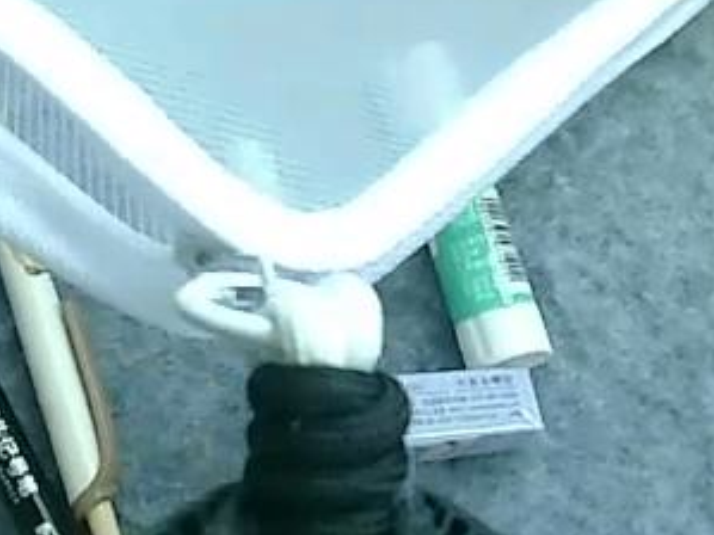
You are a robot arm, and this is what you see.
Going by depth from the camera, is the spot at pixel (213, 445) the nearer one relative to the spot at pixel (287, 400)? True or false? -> false
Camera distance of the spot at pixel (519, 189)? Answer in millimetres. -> Estimated at 270 millimeters.
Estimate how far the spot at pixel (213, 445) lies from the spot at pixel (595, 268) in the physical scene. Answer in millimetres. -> ~102 millimeters
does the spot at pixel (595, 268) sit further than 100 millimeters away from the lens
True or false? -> true
